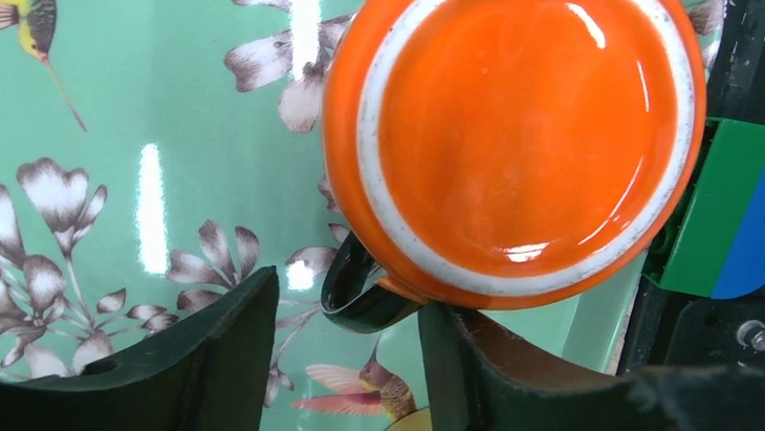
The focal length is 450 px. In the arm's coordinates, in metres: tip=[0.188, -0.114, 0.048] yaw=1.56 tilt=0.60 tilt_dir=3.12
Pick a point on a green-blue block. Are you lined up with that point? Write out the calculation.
Green-blue block: pixel (738, 210)
Spot straight below the gripper: (347, 282)
Error right in the image ≈ 0.138 m
Error up in the image ≈ 0.021 m
Image right, in the arm's axes = (cos(yaw), sin(yaw)) = (cos(1.56), sin(1.56)) = (0.011, 1.000)
Image up, in the arm's axes = (-sin(yaw), cos(yaw)) = (-1.000, 0.011)
Move = error right × image right + error up × image up = 0.138 × (0.011, 1.000) + 0.021 × (-1.000, 0.011) = (-0.019, 0.138) m
Goal = tip + move = (0.188, -0.114) + (-0.019, 0.138) = (0.169, 0.024) m
Distance to move = √((-0.019)² + 0.138²) = 0.139 m
Lined up (within 0.02 m)? 0.139 ≥ 0.02, so no
